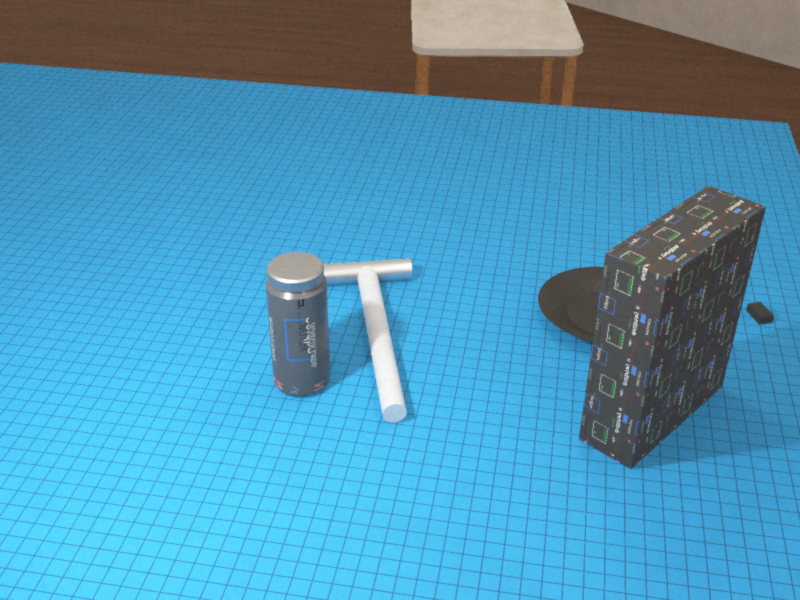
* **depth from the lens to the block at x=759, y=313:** 117 centimeters.
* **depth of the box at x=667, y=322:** 88 centimeters.
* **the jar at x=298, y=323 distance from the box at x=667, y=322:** 36 centimeters.
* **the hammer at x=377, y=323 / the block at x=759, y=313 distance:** 45 centimeters.
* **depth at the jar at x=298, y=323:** 99 centimeters.
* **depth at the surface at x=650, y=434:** 97 centimeters.
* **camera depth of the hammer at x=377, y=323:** 112 centimeters.
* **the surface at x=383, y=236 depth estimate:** 133 centimeters.
